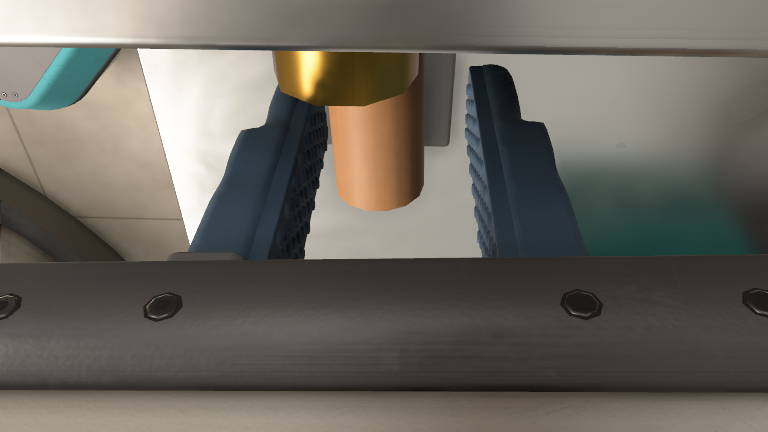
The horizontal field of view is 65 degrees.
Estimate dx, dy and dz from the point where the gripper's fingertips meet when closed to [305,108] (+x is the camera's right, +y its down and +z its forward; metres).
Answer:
(-0.021, 0.005, -0.021)

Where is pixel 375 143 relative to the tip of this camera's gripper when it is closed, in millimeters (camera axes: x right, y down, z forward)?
(-6, 3, 68)

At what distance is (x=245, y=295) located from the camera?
2.97 inches

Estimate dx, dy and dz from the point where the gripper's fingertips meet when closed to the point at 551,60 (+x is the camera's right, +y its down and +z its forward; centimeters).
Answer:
(7.2, -4.0, 11.3)

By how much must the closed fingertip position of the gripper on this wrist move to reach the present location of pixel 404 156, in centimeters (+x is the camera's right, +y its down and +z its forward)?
(0.5, 0.7, 7.5)

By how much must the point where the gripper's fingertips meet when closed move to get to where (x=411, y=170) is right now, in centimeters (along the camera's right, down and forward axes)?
(0.8, 1.2, 8.2)

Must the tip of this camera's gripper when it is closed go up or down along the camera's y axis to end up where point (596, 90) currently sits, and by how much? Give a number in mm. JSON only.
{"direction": "up", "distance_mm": 28}

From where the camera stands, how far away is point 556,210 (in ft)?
0.345

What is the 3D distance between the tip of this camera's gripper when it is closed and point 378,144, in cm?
6.8

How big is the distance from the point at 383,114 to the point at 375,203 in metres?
0.041

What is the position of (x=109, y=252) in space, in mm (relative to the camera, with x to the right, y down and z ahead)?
(-683, 91, 1511)

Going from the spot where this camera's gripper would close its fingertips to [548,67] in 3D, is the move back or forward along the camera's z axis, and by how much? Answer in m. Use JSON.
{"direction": "forward", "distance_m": 0.115}

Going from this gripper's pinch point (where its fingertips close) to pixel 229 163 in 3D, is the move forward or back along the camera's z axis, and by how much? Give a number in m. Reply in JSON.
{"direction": "back", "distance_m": 0.038}

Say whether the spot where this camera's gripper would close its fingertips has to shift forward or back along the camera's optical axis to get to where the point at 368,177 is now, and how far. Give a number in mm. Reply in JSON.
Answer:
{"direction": "forward", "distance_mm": 78}

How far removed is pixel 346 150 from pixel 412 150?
1.02 inches

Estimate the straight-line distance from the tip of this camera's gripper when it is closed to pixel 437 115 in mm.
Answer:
104

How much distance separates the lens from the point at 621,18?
0.060 m

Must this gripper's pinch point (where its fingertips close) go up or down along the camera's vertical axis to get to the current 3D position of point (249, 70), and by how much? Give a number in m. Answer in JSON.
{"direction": "up", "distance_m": 0.038}

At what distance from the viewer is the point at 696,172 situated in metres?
0.308
